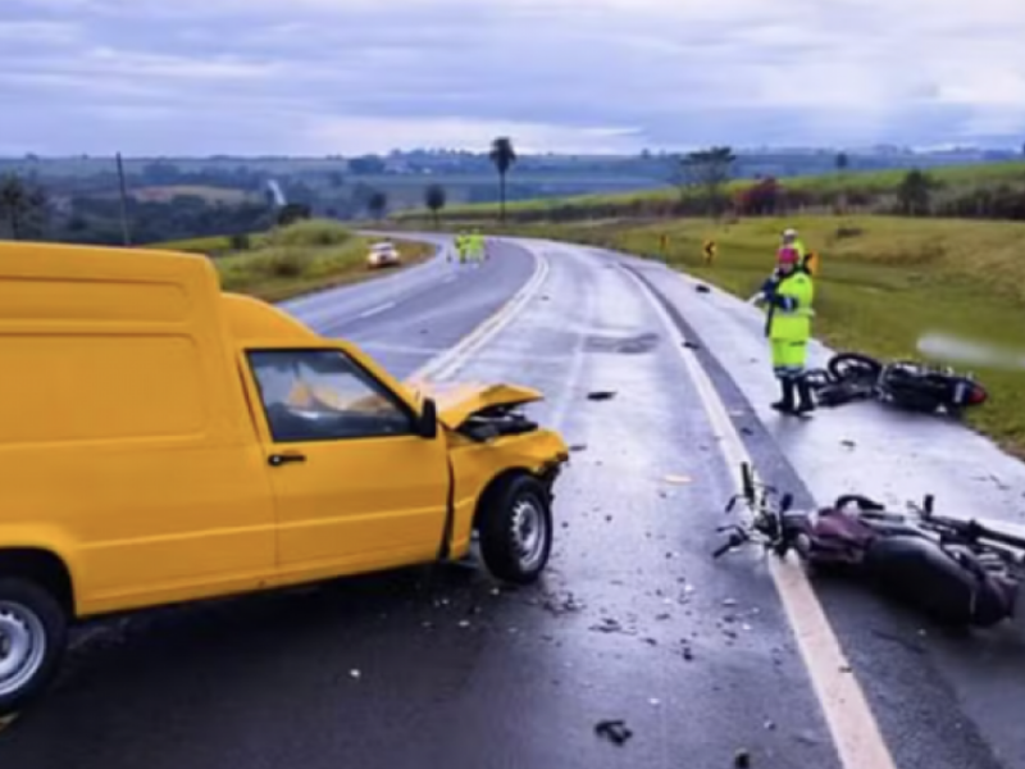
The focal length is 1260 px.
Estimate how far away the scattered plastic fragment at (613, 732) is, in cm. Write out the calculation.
Edges: (598, 721), (630, 738)
True size ≈ 13.9 cm
Size in the image = sqrt((630 - 598)^2 + (738 - 721)^2) = 36 px
Depth = focal length * true size / size in the image = 1260 * 13.9 / 36 = 486.5 cm
